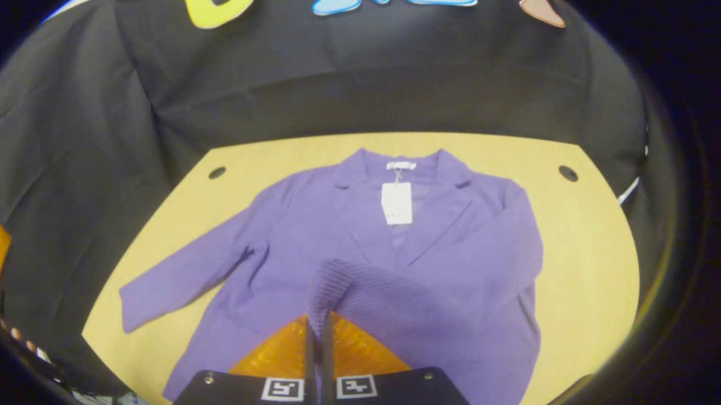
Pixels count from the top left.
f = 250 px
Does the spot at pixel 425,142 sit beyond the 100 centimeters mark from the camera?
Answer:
no
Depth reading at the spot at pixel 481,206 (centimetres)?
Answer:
33.8
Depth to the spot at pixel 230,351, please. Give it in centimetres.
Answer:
20.6
